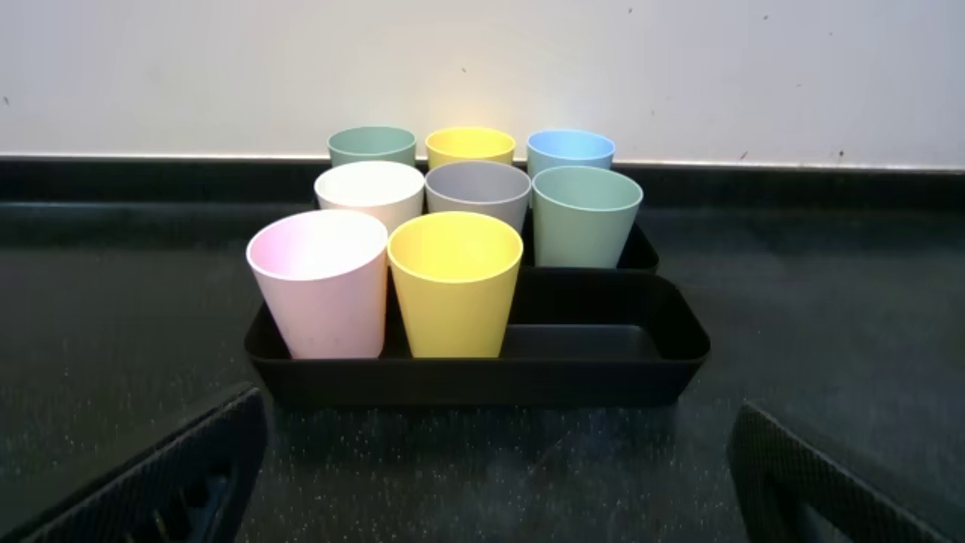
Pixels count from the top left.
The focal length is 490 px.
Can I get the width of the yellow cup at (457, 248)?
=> Approximately 2.4 inches.
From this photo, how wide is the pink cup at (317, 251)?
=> Approximately 2.5 inches.
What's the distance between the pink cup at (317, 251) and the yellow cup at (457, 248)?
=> Approximately 3.3 inches.
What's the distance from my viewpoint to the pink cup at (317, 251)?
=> Approximately 11.5 inches.
